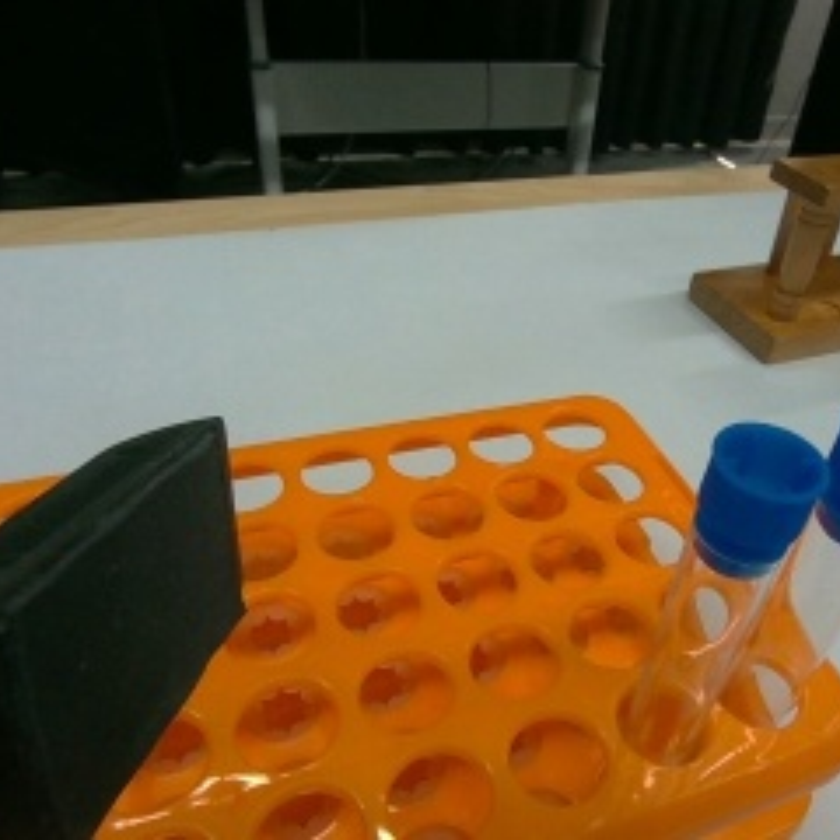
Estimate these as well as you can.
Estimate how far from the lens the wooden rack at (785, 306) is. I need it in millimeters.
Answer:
354 millimeters
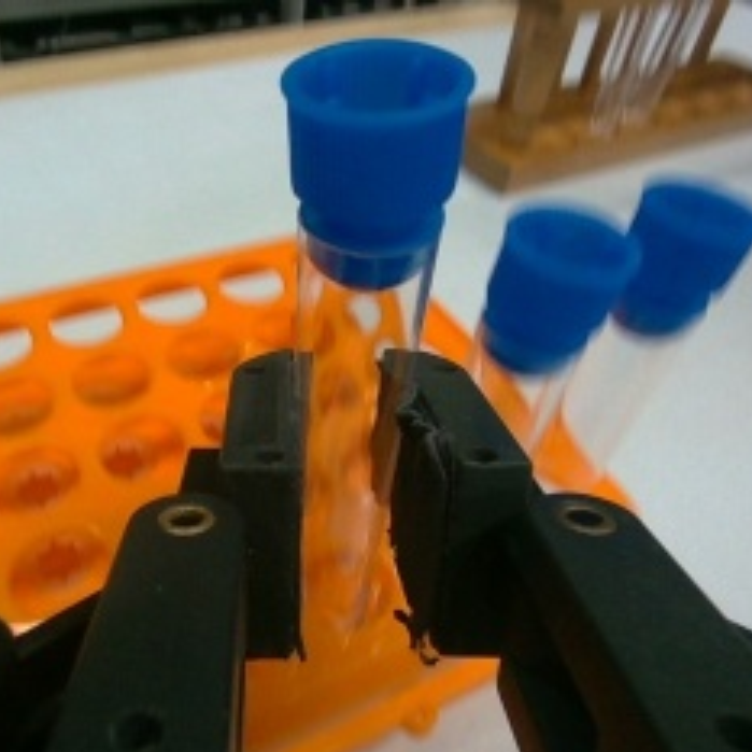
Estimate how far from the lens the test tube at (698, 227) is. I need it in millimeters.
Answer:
93 millimeters
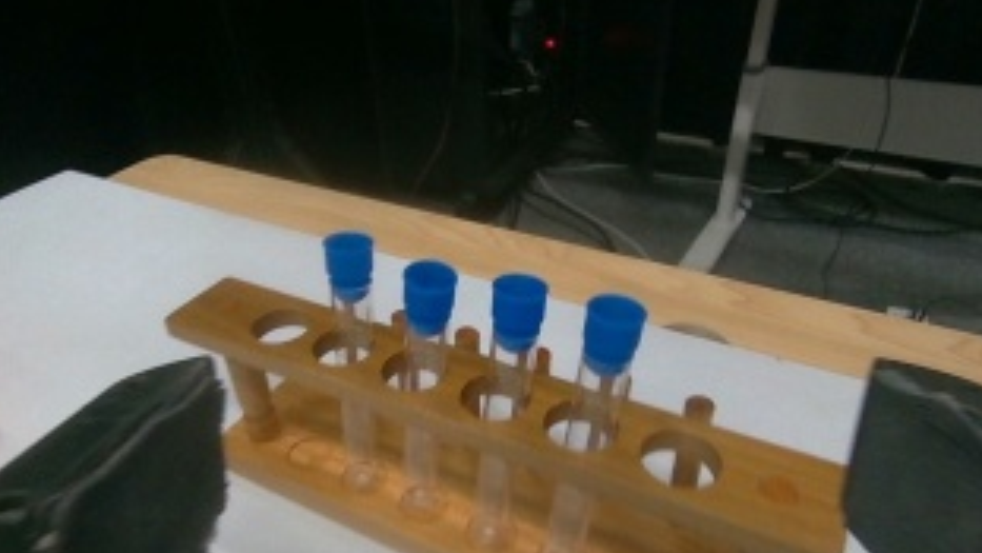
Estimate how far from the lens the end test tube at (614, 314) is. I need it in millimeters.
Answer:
185 millimeters
